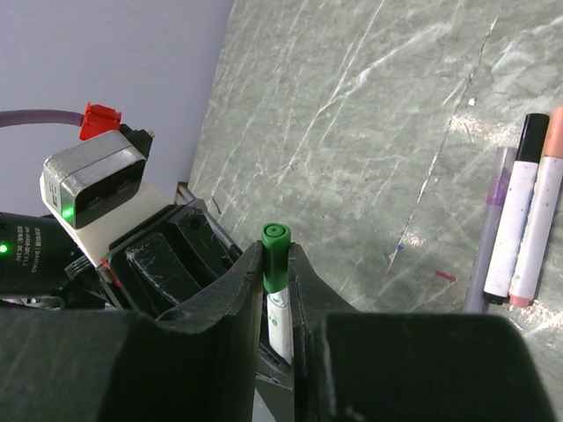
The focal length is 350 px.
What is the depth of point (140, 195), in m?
0.209
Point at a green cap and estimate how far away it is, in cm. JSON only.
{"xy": [276, 235], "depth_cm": 13.8}
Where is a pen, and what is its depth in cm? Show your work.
Pixel: (524, 170)
Edge pixels: (492, 303), (539, 113)
Apparent span = √((539 − 492)² + (303 − 113)²) = 196 px
Real span ≈ 12.2 cm
Distance from the camera = focal length × real span ÷ apparent span = 350 × 12.2 ÷ 196 = 21.8 cm
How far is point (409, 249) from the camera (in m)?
0.284
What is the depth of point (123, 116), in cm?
62.5
